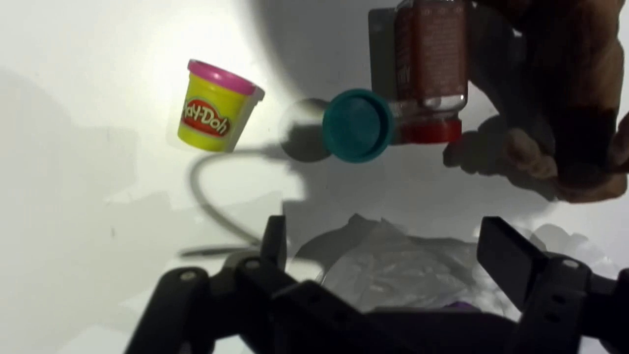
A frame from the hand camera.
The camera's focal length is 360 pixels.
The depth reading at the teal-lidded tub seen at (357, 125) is 10 inches.
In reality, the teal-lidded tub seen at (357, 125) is 2 inches wide.
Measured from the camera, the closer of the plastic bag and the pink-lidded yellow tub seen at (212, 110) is the pink-lidded yellow tub.
